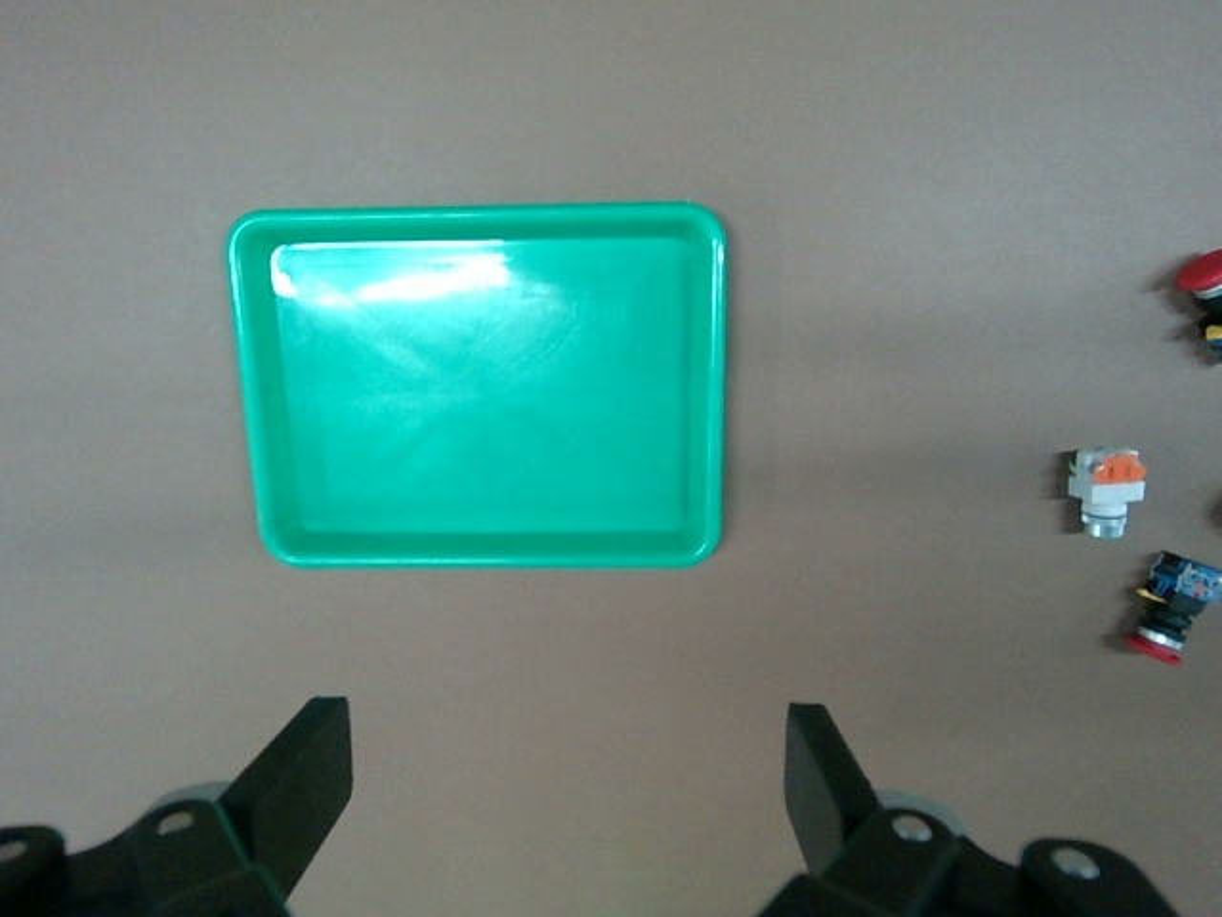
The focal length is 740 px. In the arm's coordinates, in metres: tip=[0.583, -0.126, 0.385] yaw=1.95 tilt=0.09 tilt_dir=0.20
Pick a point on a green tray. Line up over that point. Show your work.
Green tray: at (480, 381)
Where the gripper would land: (611, 460)
Error right in the image ≈ -0.093 m
Error up in the image ≈ 0.061 m
Image right, in the arm's axes = (cos(yaw), sin(yaw)) = (cos(1.95), sin(1.95)) = (-0.370, 0.929)
Image up, in the arm's axes = (-sin(yaw), cos(yaw)) = (-0.929, -0.370)
Move = error right × image right + error up × image up = -0.093 × (-0.370, 0.929) + 0.061 × (-0.929, -0.370) = (-0.022, -0.109) m
Goal = tip + move = (0.583, -0.126) + (-0.022, -0.109) = (0.561, -0.235) m
Distance to move = √((-0.022)² + (-0.109)²) = 0.111 m
Lined up before moving (within 0.02 m)? 0.111 ≥ 0.02, so no
